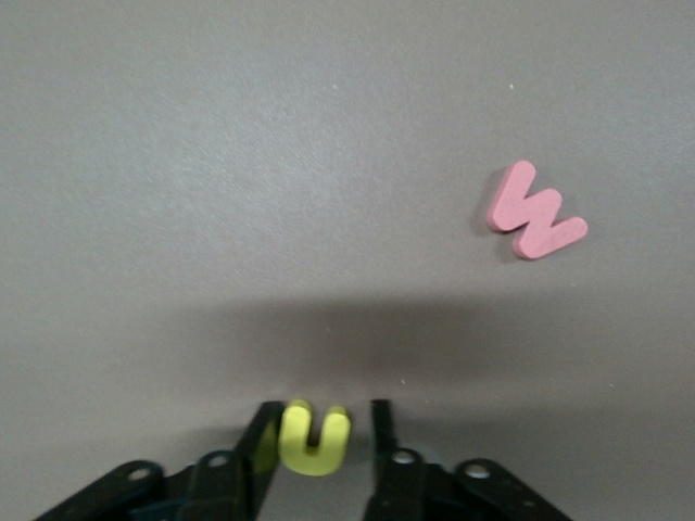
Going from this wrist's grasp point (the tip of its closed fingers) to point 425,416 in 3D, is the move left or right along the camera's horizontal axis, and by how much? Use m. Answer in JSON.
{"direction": "right", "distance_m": 0.038}

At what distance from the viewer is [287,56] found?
151 millimetres

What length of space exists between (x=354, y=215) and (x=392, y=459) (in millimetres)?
82

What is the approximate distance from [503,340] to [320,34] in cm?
13.1

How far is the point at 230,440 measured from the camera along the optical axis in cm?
15.6

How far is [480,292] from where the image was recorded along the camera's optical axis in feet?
0.51

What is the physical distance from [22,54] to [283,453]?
0.17 m

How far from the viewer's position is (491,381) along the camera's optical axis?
0.518ft

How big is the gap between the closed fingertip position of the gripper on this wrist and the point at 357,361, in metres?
0.03

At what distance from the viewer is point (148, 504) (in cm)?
10.3

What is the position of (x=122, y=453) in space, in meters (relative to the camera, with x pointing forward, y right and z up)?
(0.155, -0.085, -0.070)

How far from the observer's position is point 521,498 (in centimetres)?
9.8

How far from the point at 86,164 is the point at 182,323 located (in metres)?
0.07

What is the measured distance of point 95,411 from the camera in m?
0.15

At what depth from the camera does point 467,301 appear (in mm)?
156

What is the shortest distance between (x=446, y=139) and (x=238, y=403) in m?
0.12

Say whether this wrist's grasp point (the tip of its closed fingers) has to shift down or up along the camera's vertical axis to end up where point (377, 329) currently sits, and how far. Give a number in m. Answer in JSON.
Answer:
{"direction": "up", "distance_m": 0.039}

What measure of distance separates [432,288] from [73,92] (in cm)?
14.8

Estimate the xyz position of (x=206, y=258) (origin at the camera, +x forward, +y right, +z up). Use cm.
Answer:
(15.3, -5.2, 0.2)

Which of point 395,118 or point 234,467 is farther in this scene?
point 395,118

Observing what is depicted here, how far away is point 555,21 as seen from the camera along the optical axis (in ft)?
0.50

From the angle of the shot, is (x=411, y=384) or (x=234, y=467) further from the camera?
(x=411, y=384)

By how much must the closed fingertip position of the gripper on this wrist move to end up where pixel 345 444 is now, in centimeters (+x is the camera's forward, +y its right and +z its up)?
(-0.9, 0.8, -0.4)

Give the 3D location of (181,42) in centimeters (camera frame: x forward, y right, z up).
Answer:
(15.0, -6.1, 8.0)
